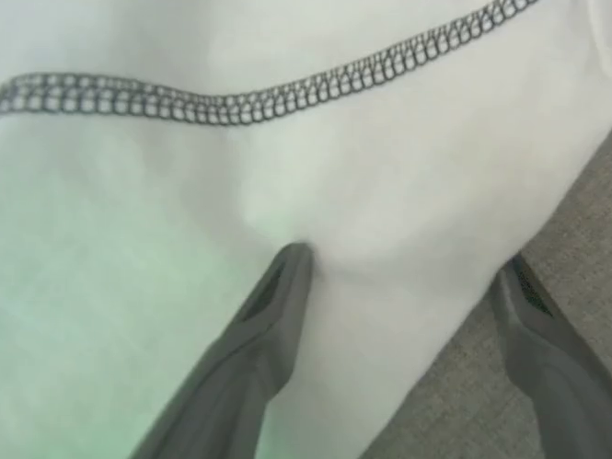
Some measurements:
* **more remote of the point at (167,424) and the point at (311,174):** The point at (311,174)
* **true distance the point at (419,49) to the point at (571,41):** 3.6 cm
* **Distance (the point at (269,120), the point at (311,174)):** 1.8 cm
